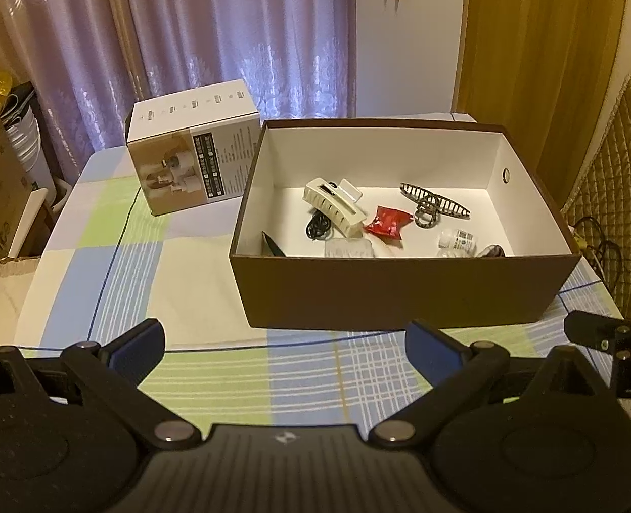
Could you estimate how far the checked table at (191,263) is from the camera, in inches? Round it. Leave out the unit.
18
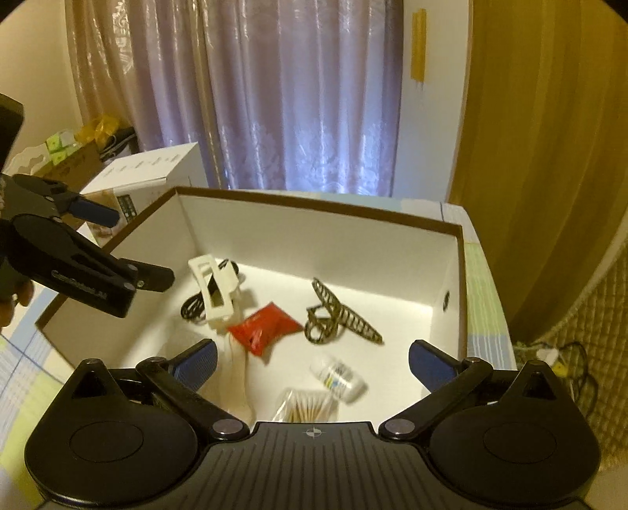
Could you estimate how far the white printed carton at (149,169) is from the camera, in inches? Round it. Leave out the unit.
14
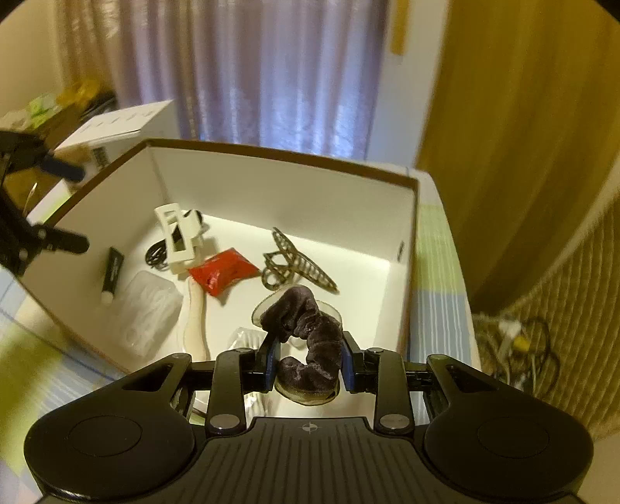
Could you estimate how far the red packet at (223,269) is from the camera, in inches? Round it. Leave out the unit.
12
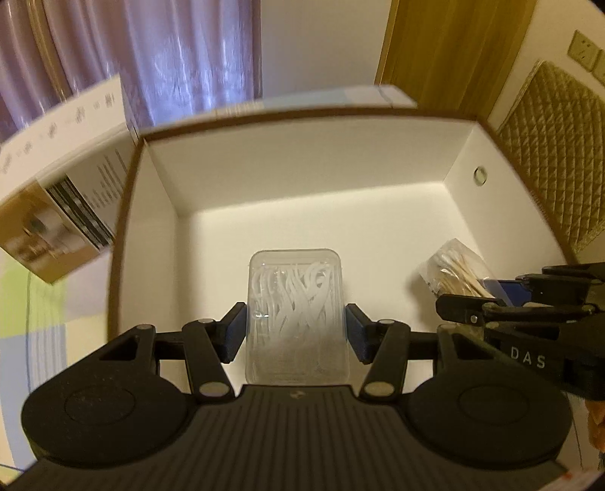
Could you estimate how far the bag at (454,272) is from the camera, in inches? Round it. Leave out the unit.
7
